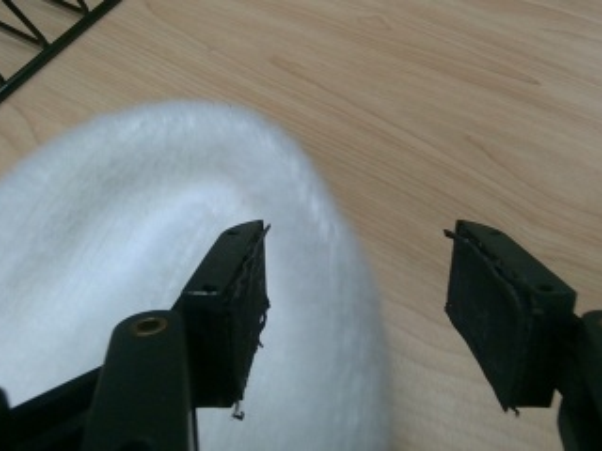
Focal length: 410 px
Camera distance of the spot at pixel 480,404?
about 154 mm
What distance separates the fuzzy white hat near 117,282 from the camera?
about 177 mm
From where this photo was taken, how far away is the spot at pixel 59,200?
about 193 mm
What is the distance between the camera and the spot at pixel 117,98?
about 221 mm
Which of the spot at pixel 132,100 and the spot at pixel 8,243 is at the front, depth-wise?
the spot at pixel 8,243
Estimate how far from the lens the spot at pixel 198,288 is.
about 74 mm
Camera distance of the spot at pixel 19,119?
about 216 mm
